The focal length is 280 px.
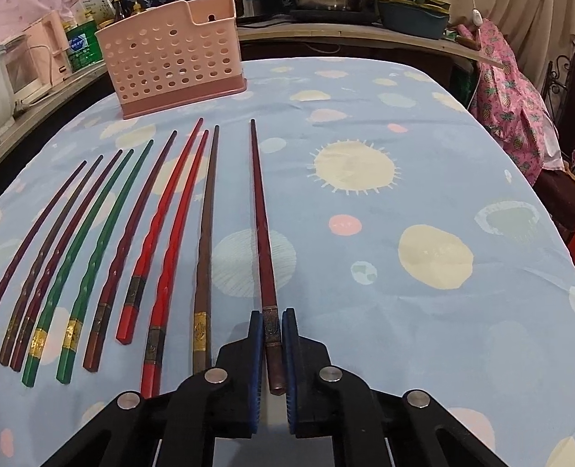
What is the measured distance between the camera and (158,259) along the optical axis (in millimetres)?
159

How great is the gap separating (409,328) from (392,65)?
19.06 inches

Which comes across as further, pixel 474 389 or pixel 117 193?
pixel 117 193

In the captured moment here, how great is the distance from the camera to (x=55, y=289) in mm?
144

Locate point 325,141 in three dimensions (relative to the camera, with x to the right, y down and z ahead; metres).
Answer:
(0.032, -0.078, 0.231)

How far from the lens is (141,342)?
4.86 inches

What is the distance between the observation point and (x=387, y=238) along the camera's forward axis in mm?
157

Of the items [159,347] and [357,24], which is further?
[357,24]

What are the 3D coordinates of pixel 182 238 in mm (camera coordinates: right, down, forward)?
(-65, 3, 169)

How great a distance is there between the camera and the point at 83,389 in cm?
10.3

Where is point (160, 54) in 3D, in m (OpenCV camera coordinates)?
(-0.157, -0.231, 0.282)

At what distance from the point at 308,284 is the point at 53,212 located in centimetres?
25.4

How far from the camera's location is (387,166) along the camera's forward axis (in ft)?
0.668

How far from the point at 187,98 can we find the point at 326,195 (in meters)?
0.268

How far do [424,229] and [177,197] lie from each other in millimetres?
171

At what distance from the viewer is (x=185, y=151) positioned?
23.4cm

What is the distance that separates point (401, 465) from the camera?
0.166 ft

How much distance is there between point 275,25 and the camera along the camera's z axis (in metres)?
0.685

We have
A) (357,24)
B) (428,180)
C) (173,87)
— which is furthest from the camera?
(357,24)

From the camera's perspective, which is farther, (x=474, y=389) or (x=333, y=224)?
(x=333, y=224)

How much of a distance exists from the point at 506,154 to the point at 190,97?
38.6 cm

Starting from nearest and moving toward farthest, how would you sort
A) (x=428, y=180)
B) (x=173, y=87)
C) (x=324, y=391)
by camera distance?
(x=324, y=391) → (x=428, y=180) → (x=173, y=87)

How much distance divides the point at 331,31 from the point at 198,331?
28.74 inches
